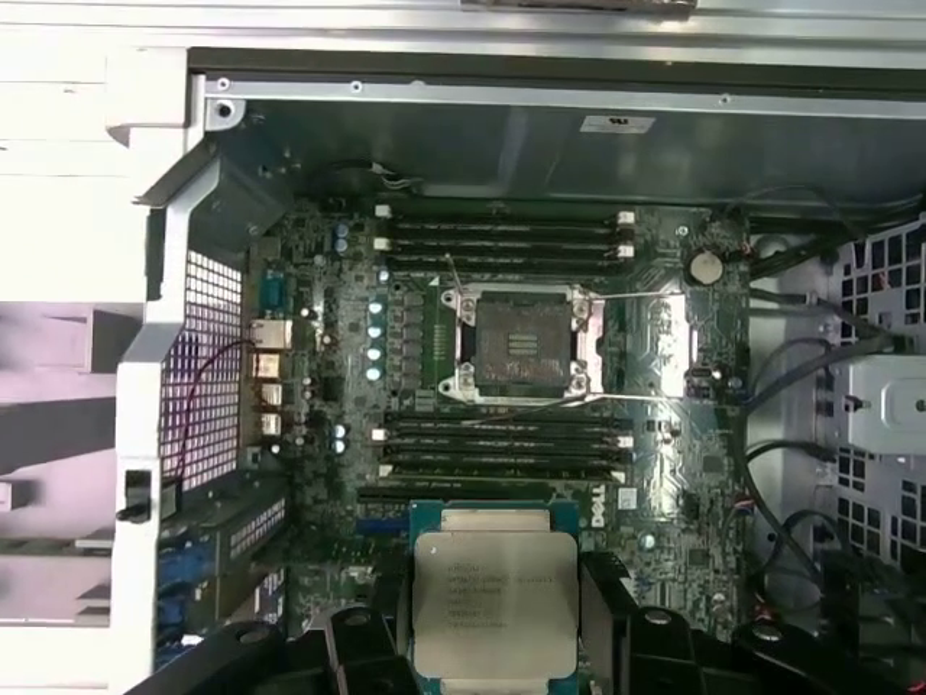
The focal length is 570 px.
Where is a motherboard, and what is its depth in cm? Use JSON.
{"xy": [473, 351], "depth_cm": 35.9}
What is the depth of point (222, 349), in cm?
29.7
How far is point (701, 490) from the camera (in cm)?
36.0
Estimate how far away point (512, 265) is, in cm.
36.1
